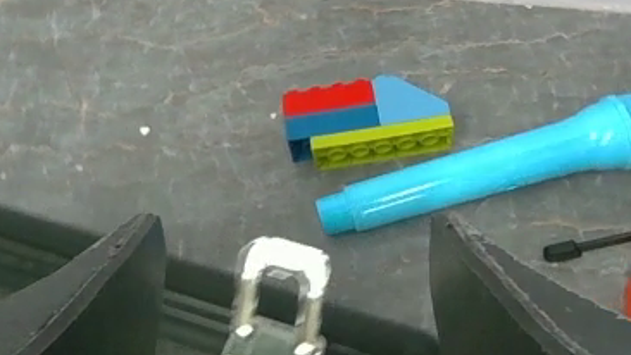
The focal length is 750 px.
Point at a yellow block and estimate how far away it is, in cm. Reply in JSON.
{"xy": [411, 138], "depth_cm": 50.3}
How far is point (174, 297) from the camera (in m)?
0.235
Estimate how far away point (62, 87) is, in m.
0.593
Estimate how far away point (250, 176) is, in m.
0.532
